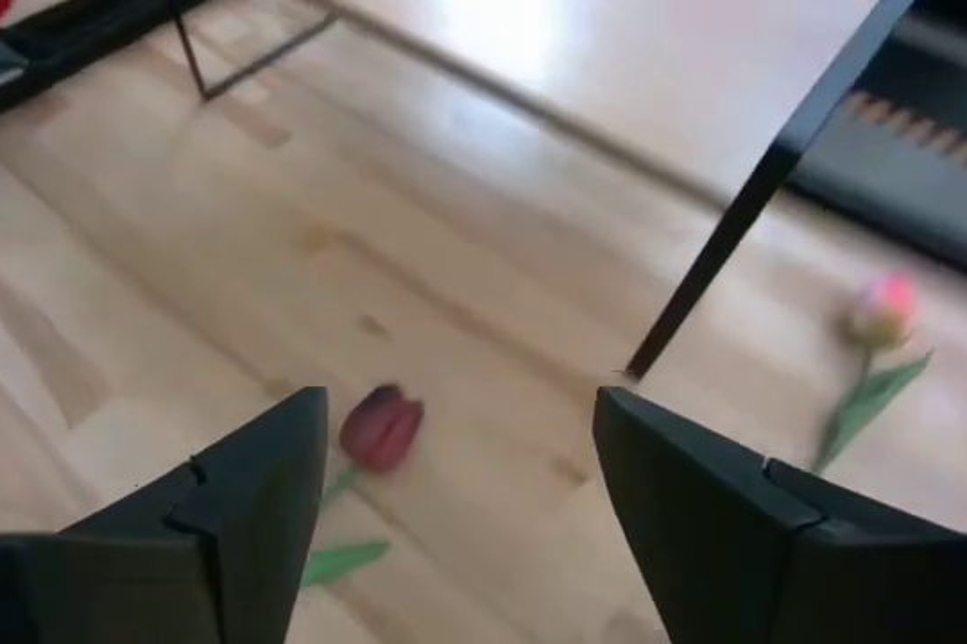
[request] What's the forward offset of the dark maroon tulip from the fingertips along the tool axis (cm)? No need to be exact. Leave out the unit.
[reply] 16
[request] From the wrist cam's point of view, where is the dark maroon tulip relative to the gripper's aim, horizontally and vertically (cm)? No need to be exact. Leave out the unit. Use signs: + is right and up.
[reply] -3, -10
